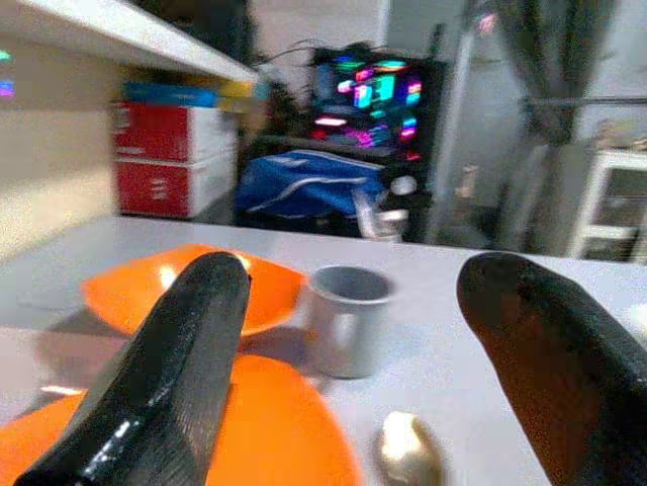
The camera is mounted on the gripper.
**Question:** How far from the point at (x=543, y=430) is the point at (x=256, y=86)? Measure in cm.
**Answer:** roughly 100.9 centimeters

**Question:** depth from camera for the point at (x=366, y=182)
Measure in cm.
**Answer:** roughly 87.2 centimeters

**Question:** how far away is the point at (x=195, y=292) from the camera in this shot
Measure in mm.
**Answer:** roughly 74 millimeters

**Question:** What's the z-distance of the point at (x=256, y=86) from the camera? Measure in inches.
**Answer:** roughly 38.5 inches

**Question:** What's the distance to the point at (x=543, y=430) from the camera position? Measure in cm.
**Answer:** roughly 7.4 centimeters

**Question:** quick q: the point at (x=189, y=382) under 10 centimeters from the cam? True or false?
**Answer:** true

